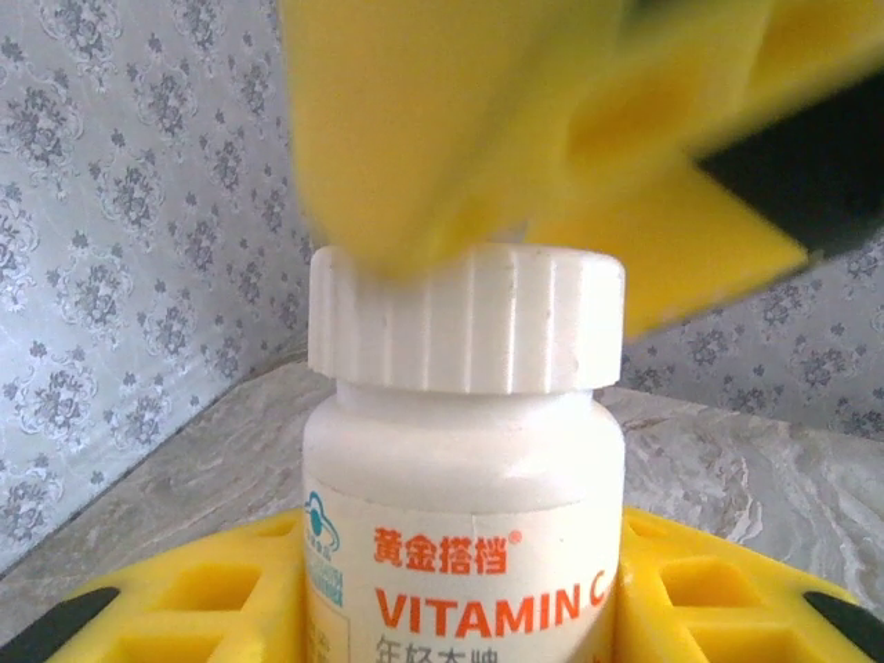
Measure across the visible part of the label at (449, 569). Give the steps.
True span ≈ 3.8 cm
Opposite edges: (308, 569), (615, 569)
Apparent span = 615 - 308 = 307 px
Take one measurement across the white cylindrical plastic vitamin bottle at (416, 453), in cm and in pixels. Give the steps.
True span ≈ 3.9 cm
Opposite edges: (304, 453), (623, 453)
Apparent span = 623 - 304 = 319 px
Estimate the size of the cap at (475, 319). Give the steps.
True span ≈ 3.8 cm
Opposite edges: (310, 319), (622, 319)
Apparent span = 622 - 310 = 312 px
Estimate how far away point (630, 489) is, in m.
0.47
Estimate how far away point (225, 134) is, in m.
0.54
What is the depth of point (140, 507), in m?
0.45
